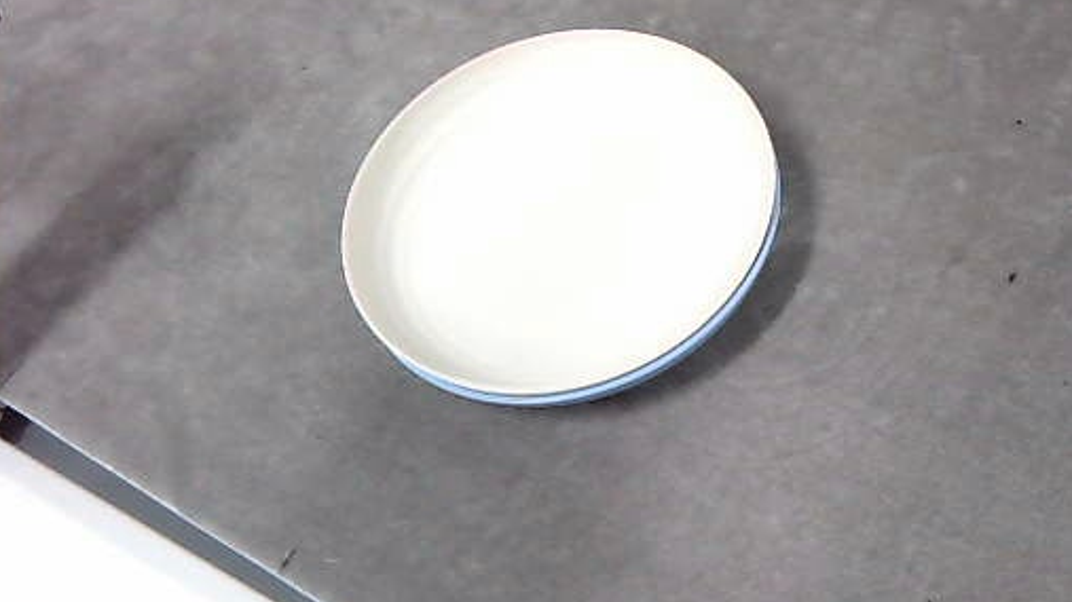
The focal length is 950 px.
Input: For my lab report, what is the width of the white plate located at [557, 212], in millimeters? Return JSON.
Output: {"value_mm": 202}
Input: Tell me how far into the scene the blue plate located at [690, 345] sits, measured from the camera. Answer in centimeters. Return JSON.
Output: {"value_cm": 39.6}
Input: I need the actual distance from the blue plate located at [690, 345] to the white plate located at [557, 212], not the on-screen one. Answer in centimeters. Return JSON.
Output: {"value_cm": 11.5}
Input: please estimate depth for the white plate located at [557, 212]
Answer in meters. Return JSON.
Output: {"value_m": 0.461}
